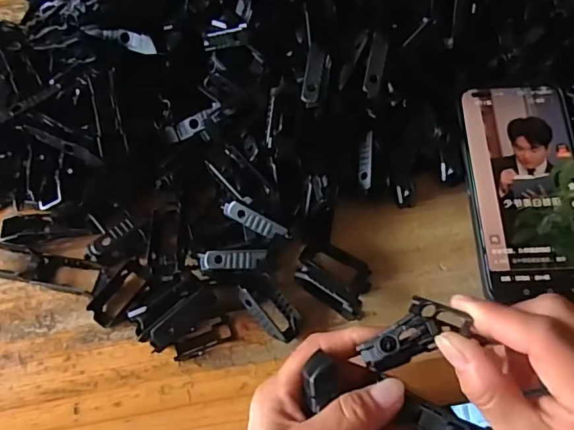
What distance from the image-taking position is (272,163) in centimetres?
33.1

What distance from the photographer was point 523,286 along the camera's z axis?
330mm

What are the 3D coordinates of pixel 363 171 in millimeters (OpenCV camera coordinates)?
(53, -31, 353)

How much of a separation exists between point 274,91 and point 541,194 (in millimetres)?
198

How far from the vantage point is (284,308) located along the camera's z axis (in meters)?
0.33

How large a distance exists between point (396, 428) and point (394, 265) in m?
0.12

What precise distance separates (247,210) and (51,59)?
20.0 cm

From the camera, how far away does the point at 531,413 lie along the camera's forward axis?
0.22 meters

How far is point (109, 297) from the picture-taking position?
1.098 feet

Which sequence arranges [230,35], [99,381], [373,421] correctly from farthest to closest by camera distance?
1. [230,35]
2. [99,381]
3. [373,421]

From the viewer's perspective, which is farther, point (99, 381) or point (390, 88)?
point (390, 88)

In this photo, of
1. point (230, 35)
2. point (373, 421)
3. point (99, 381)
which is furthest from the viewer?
point (230, 35)

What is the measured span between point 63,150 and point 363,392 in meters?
0.26

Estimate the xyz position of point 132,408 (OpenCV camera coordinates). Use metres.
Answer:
(-0.093, 0.117, 0.305)

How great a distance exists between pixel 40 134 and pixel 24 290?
10.8cm

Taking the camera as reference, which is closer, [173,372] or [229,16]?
[173,372]

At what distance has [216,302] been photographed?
33.1cm

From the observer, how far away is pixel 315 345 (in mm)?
267

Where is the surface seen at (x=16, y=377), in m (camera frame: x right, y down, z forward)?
(-0.169, 0.102, 0.315)

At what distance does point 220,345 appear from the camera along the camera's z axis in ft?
1.05

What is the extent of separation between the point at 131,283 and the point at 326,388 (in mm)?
161

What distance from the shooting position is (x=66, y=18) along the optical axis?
36.4cm

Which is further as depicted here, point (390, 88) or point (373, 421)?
point (390, 88)
